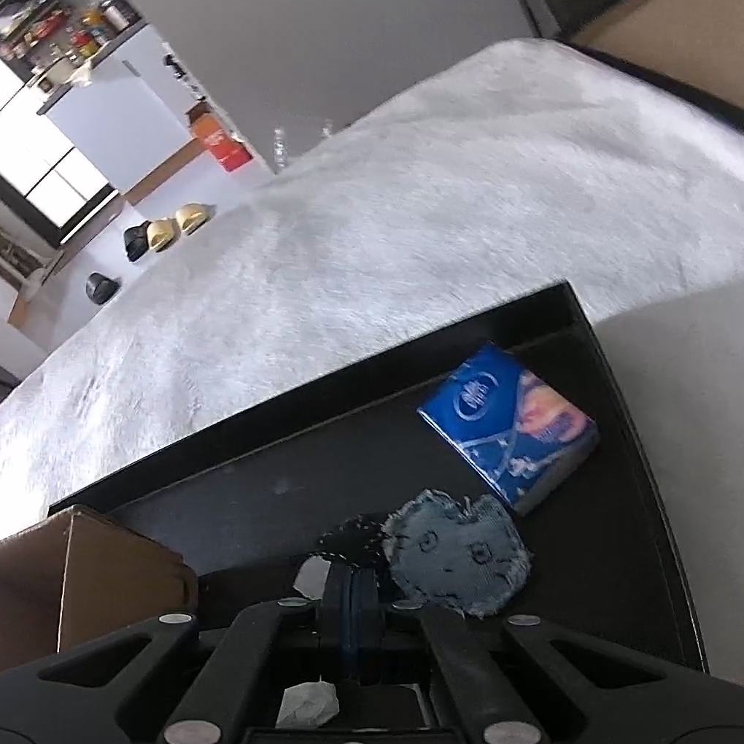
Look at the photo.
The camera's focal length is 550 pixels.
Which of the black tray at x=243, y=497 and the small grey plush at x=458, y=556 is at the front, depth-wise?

small grey plush

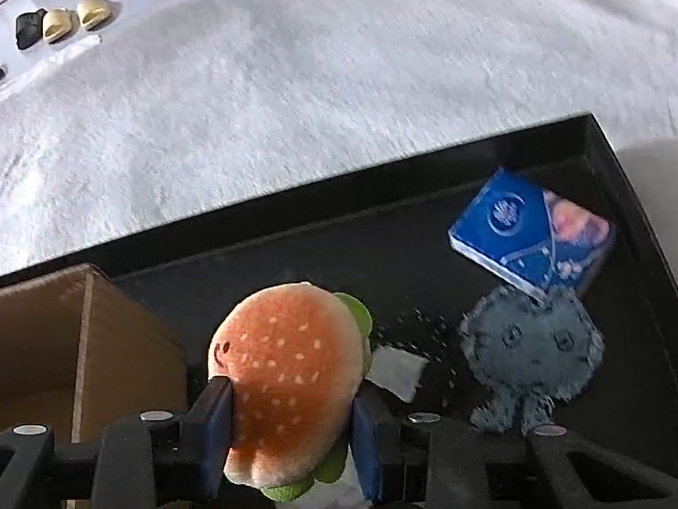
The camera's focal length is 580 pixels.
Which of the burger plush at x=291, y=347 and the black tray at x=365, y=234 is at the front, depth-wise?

burger plush

